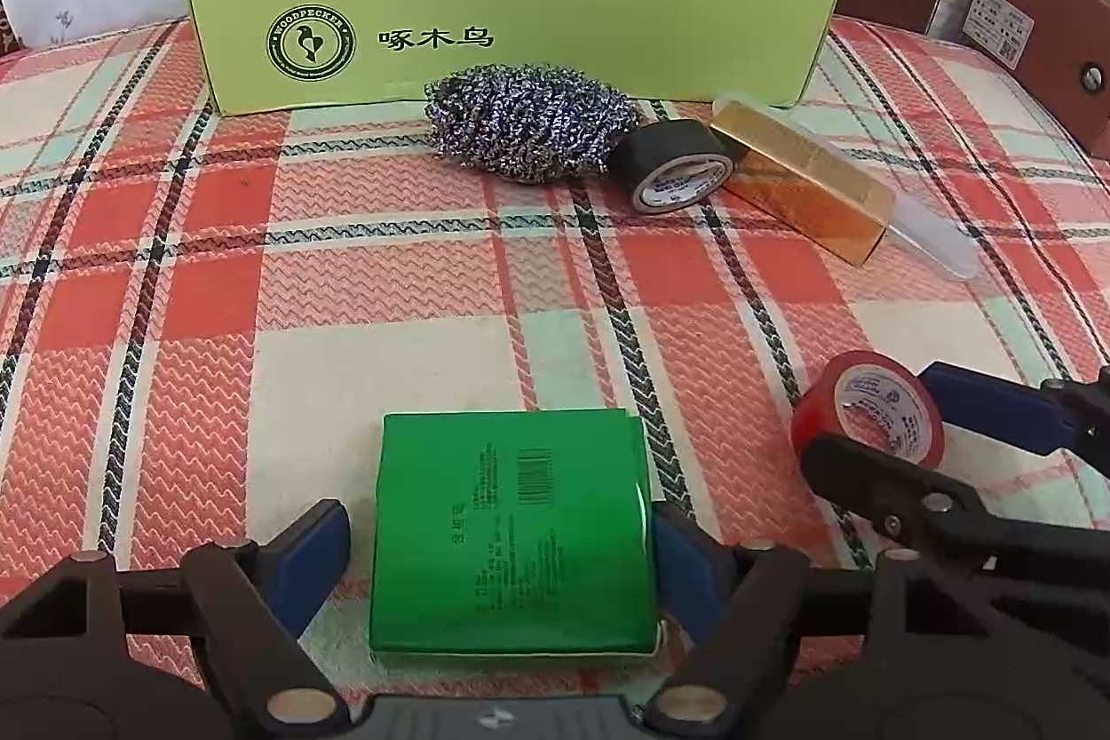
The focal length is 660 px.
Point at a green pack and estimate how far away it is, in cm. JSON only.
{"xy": [511, 522], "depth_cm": 13.6}
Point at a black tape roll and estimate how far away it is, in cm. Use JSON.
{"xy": [669, 166], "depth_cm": 21.8}
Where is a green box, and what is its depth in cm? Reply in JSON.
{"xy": [304, 5], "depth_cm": 22.3}
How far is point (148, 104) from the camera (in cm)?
26.5
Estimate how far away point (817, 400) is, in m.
0.171
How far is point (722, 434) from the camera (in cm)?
18.1
